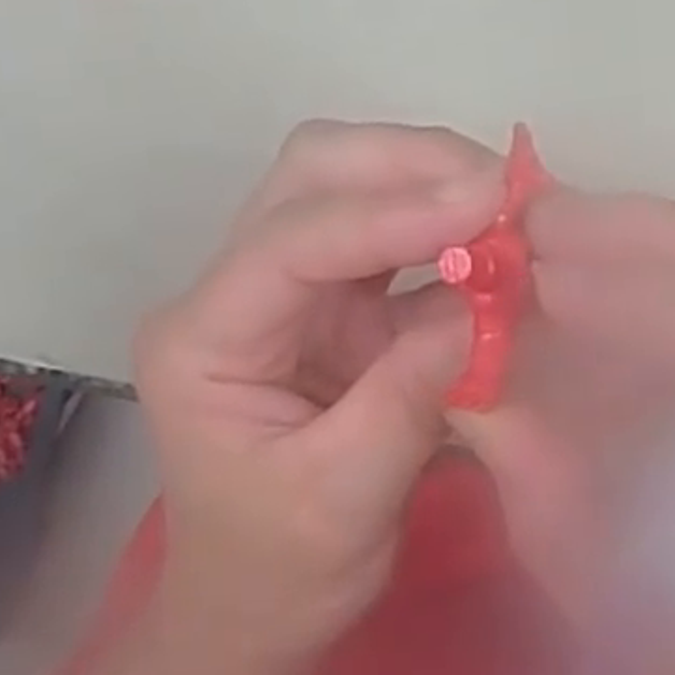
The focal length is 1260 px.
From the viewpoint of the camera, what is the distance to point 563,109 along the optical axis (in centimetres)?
34.7

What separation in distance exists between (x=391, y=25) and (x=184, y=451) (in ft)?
0.514

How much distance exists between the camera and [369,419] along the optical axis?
24.1 centimetres

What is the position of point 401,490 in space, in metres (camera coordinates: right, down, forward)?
(0.012, 0.029, 0.241)

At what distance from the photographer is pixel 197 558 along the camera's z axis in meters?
0.264

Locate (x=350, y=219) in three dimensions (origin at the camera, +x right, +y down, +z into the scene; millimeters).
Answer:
(2, -21, 222)

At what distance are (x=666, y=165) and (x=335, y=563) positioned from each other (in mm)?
166

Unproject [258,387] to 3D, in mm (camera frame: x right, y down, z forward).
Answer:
(-15, 10, 249)

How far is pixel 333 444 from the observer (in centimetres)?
24.2

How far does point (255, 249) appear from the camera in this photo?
0.762 ft

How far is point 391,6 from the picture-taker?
1.156 feet

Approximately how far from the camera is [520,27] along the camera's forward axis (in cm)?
34.9

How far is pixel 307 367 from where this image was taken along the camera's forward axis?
0.270 metres

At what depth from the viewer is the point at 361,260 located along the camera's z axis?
0.732ft
